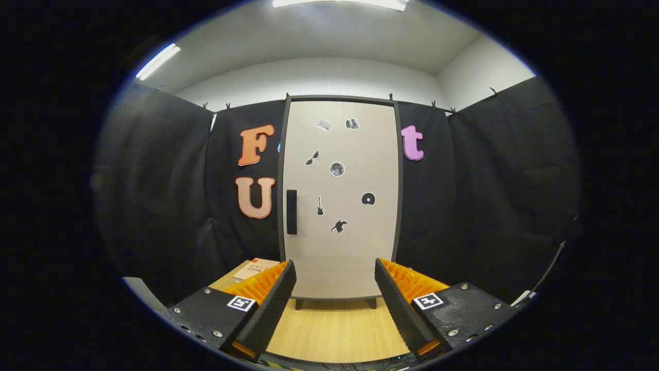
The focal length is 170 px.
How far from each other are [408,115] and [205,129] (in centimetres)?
166.5

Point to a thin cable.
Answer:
(548, 270)

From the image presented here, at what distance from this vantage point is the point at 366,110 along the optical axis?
48.6 cm

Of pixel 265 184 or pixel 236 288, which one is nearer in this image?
pixel 236 288

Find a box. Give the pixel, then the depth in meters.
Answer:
(256, 268), 0.716 meters

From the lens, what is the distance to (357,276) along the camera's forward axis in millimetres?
505

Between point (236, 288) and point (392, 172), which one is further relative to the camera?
point (392, 172)

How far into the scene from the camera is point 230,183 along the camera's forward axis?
107.8cm

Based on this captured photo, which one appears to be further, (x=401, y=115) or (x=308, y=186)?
(x=401, y=115)

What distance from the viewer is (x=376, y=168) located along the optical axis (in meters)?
0.491

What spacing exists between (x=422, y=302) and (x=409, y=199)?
1117 millimetres

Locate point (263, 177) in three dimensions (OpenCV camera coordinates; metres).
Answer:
(-0.474, -0.114, 1.063)

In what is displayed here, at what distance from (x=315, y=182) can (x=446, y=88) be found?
1502 millimetres

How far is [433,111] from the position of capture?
39.63 inches

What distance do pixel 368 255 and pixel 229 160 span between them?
1182mm

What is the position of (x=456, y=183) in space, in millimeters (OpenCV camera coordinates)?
(848, -72, 940)

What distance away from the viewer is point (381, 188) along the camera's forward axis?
0.493m

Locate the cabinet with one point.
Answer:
[340,201]

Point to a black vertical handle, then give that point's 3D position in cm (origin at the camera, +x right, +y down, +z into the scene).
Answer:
[291, 212], at (-12.3, 6.6, 47.7)

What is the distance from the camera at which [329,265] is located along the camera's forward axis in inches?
19.75

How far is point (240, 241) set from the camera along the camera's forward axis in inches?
42.37

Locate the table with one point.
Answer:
(334,330)
